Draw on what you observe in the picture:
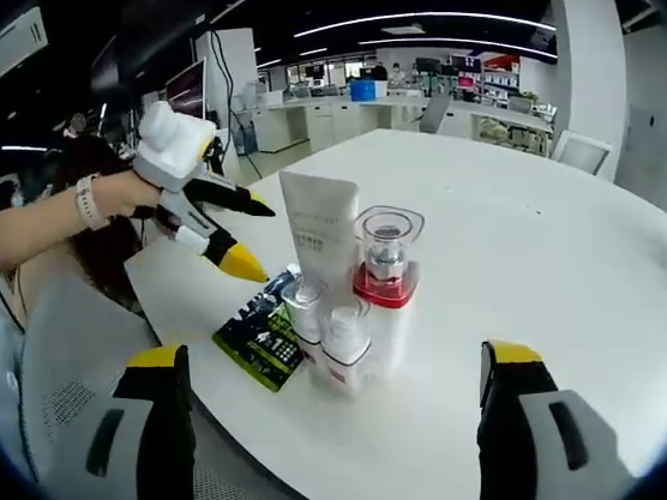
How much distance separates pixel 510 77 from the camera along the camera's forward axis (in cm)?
296.5

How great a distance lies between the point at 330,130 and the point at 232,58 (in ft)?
7.506

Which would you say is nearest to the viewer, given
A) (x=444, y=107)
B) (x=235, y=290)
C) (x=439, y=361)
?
(x=439, y=361)

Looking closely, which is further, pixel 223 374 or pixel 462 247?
pixel 462 247

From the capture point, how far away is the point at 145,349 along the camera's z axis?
0.248m

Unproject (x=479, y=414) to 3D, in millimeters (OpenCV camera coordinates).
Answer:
(130, 152, 165)

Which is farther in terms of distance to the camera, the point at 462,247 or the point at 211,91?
the point at 211,91

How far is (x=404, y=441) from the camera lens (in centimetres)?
16.2

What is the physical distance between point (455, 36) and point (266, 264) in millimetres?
5958

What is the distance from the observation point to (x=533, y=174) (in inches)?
22.23

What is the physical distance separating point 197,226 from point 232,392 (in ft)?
0.555

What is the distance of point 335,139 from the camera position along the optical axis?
8.916 ft

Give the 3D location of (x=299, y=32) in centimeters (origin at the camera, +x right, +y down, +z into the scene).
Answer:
(-73.1, -450.9, 379.1)

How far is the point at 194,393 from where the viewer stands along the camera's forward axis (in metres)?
0.209

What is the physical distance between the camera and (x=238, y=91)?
126.59 inches

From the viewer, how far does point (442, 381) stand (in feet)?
0.661

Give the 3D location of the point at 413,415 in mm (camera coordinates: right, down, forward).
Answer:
(70, 148, 181)

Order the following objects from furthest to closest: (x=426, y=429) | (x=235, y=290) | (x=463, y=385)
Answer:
1. (x=235, y=290)
2. (x=463, y=385)
3. (x=426, y=429)

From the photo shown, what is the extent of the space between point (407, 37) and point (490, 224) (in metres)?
5.853

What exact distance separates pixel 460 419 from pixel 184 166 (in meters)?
0.337

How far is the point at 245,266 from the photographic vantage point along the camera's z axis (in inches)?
8.67

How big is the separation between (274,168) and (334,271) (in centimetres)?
292.7

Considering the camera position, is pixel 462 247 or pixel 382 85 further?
pixel 382 85
